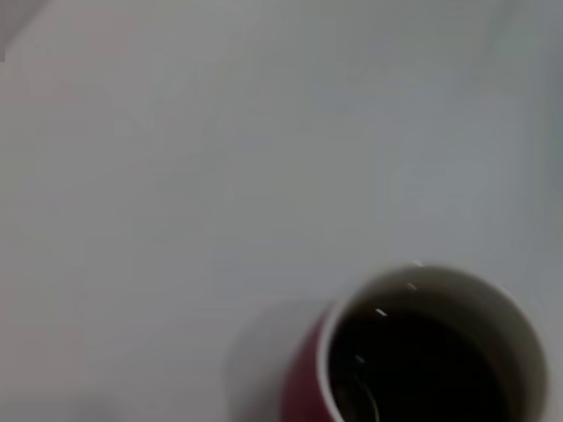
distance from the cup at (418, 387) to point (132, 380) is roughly 123 millimetres
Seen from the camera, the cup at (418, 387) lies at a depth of 313 millimetres.
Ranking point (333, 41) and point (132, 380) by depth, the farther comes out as point (333, 41).
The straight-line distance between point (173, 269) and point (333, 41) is 173 millimetres.
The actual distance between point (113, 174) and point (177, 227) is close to 46 millimetres.
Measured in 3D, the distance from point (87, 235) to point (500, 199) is 211 millimetres.
